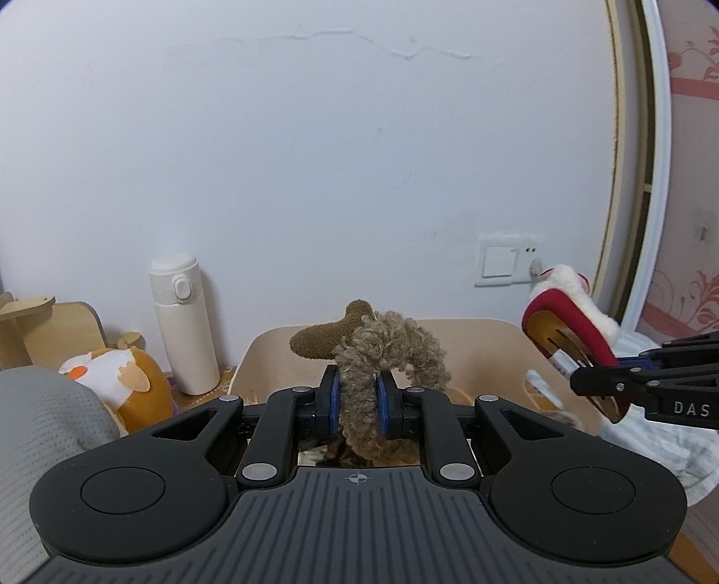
> How much distance separates the camera from the point at 176,280? Use centimetres. No need to be exact.
33 cm
> For the point at 320,415 and the point at 144,347, which is farther from the camera?
the point at 144,347
> Say the depth of the point at 113,130. Use centimetres. No need to be exact.
29 cm
> Estimate the real-world distance between the point at 176,280 and the point at 157,171. Use centimetres. No need to be exact.
14 cm
> The point at 138,371 and the point at 157,171: which is further from the camera?
the point at 157,171
